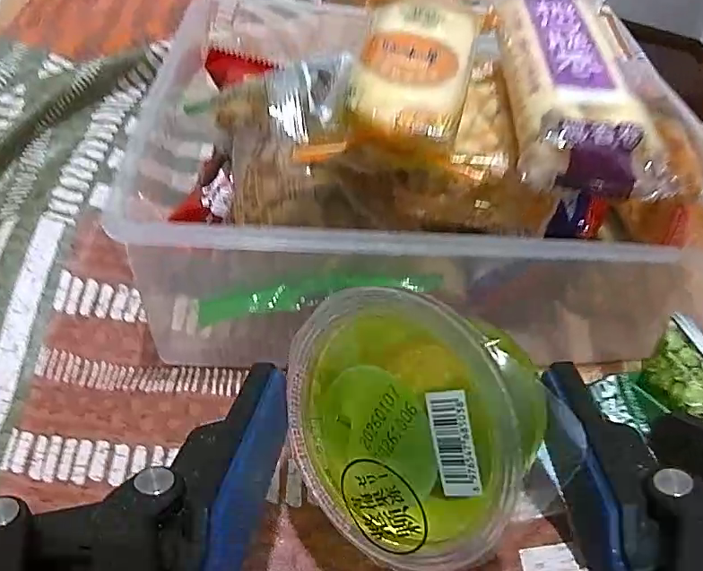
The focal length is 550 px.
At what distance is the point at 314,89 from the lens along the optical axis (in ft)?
0.546

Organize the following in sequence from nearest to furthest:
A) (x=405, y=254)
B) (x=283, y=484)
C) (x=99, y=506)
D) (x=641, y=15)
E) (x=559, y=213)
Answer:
(x=99, y=506) < (x=405, y=254) < (x=283, y=484) < (x=559, y=213) < (x=641, y=15)

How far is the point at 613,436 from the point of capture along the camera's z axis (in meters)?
0.085

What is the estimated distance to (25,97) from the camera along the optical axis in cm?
22.7

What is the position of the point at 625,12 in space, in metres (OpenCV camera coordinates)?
(1.029, -1.032, 1.725)

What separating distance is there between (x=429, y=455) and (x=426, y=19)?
14.6cm

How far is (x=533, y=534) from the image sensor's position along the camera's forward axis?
0.539 ft

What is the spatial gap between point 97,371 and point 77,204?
76 millimetres

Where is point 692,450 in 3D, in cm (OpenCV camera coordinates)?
(9.3, 4.9, 12.8)

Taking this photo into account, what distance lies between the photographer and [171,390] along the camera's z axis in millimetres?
184

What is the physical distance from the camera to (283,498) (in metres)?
0.164

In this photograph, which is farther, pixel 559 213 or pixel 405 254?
pixel 559 213

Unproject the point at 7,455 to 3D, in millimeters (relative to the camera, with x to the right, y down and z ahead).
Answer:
(-119, 60, 156)

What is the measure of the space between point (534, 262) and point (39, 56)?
26.6 centimetres

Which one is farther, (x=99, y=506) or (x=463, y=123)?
(x=463, y=123)

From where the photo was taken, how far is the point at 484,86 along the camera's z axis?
18.9 centimetres

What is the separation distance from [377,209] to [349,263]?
3.0 cm

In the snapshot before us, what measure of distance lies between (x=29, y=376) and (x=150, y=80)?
17.5 cm

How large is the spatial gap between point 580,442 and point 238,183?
131 millimetres

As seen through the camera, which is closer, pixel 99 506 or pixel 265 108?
pixel 99 506

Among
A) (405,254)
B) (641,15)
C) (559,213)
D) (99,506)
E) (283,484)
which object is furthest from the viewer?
(641,15)

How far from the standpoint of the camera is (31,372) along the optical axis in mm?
181

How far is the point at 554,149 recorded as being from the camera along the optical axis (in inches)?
5.59
